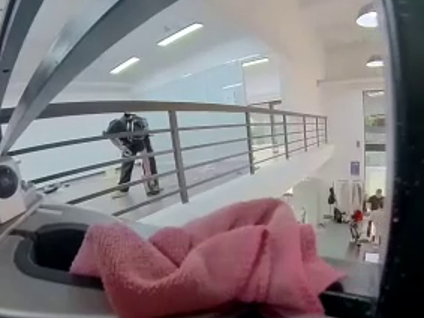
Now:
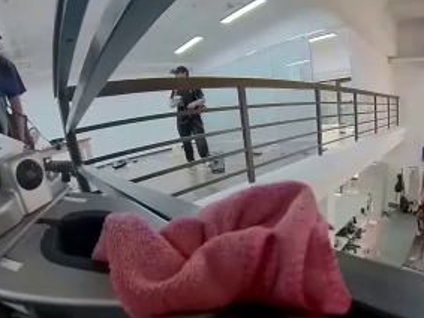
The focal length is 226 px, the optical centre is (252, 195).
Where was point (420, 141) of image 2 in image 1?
[348, 156]
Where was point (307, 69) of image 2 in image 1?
[241, 92]
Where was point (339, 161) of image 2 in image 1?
[272, 178]
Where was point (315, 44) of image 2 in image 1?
[248, 68]
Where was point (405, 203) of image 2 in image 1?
[338, 213]
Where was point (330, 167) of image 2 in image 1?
[263, 184]
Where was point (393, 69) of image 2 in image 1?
[321, 92]
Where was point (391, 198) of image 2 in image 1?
[326, 210]
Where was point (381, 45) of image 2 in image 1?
[310, 69]
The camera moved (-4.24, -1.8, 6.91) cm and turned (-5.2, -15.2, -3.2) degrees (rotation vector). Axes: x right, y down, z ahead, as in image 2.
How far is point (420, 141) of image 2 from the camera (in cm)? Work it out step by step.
In image 1: (348, 156)
Lens distortion: too large to triangulate
Depth by eye: about 557.3 cm
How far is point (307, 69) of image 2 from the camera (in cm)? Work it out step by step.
In image 1: (241, 92)
Lens distortion: too large to triangulate
Depth by eye: about 442.0 cm
